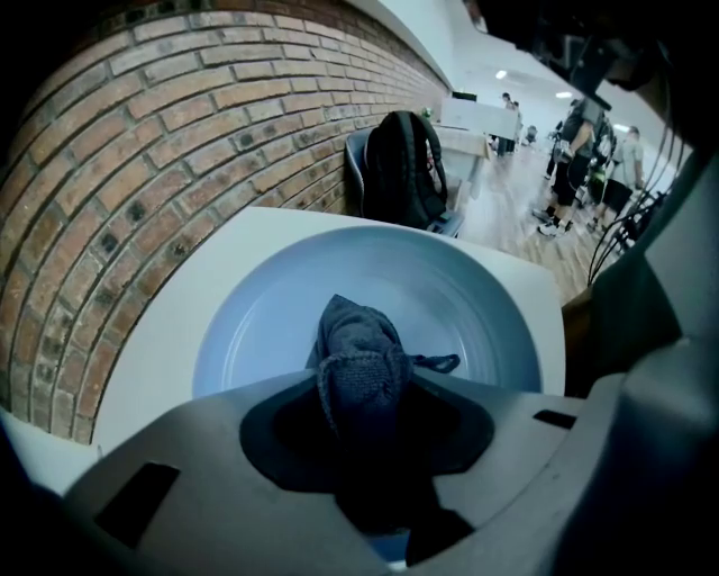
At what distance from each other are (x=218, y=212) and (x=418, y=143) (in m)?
0.77

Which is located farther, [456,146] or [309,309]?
[456,146]

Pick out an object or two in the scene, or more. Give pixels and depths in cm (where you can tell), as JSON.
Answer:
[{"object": "backpack", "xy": [403, 168], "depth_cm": 52.6}, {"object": "bunched cloth", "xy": [356, 358]}, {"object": "plate", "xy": [460, 297]}, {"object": "brick wall", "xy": [134, 168]}]

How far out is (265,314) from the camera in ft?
0.51

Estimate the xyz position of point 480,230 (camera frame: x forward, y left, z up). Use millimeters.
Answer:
(1342, -1038, 542)

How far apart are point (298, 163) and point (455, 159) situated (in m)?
1.30

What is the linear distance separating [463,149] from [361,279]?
1.52 m

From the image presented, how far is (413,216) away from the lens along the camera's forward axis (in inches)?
26.23

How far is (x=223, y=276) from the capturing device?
0.21 meters

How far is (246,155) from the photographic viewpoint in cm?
29.5

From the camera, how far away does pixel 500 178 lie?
2.03m

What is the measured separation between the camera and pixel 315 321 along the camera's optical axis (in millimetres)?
153

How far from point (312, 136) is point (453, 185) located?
139.2cm

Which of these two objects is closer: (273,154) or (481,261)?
(481,261)

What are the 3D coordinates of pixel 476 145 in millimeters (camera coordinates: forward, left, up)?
(907, -821, 1070)

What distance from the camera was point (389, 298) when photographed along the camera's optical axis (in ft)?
0.52

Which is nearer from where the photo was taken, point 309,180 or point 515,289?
point 515,289

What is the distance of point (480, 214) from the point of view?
1479mm
